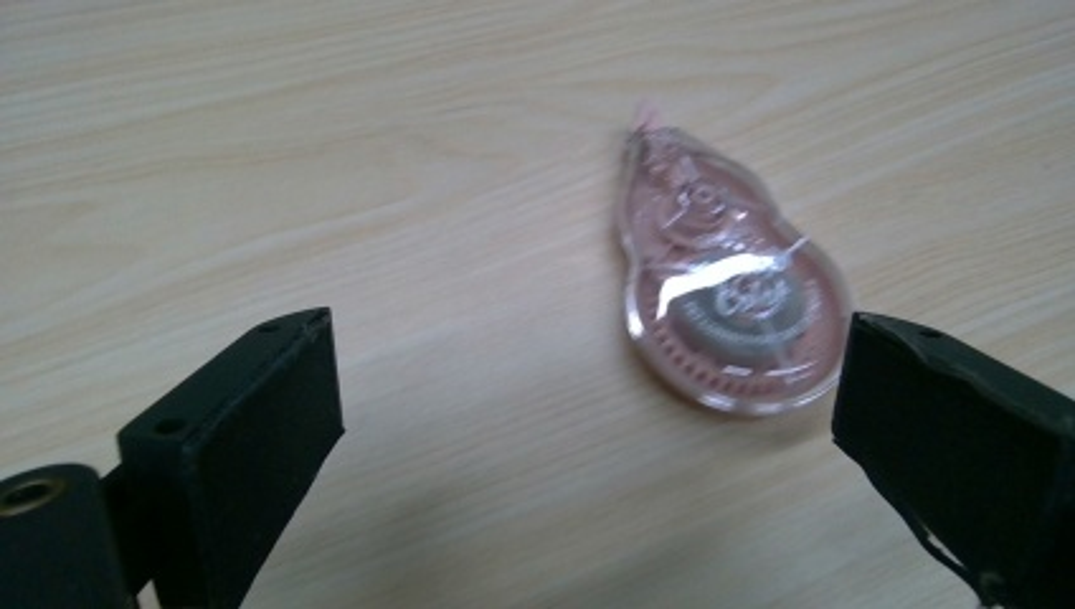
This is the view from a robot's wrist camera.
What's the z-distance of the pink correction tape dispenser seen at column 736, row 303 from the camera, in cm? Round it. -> 12 centimetres
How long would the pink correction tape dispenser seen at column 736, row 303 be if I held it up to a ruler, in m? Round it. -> 0.07 metres
